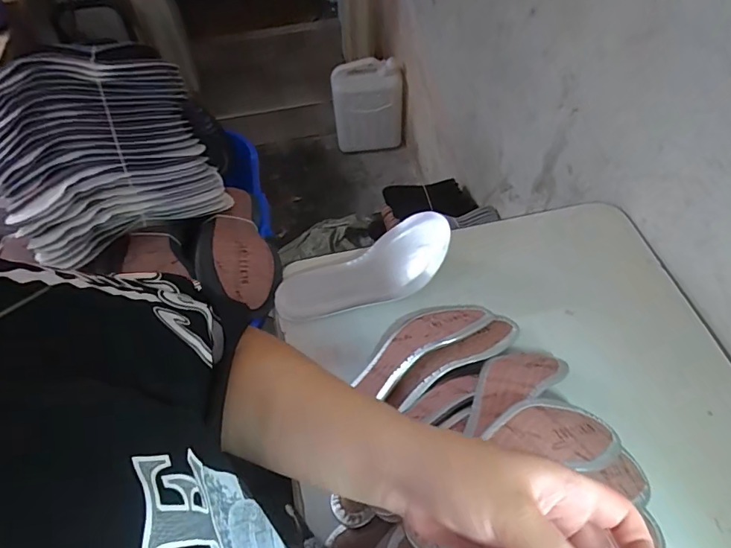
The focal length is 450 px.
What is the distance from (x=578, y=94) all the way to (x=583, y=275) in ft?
0.976

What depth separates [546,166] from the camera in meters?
0.814

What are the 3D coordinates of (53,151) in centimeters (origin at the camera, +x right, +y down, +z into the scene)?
(-37.4, -14.7, 53.7)

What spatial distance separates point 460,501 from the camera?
220 mm

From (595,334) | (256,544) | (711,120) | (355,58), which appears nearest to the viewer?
(256,544)

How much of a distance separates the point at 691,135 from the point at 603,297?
0.214m

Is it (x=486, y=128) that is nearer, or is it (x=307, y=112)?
(x=486, y=128)

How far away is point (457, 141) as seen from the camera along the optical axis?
1.260 metres

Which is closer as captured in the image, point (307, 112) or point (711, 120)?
point (711, 120)

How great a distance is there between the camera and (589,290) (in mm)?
591

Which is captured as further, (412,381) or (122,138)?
(122,138)

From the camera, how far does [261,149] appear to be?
77.33 inches

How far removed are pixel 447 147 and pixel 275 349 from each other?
44.52 inches

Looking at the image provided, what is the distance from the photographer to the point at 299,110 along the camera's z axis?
1687 millimetres

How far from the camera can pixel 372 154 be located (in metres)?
1.764

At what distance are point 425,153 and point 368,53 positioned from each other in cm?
39.0

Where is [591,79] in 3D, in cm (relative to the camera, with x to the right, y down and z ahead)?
(33.4, -28.8, 66.3)

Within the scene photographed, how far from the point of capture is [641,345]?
1.813 feet

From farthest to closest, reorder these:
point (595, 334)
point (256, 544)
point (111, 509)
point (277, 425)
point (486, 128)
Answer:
1. point (486, 128)
2. point (595, 334)
3. point (277, 425)
4. point (256, 544)
5. point (111, 509)

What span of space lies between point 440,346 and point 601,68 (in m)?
0.470

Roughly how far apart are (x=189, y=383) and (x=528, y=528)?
0.209 m

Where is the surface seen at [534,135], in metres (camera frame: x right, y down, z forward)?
(0.308, -0.252, 0.816)

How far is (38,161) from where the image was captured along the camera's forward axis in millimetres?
549
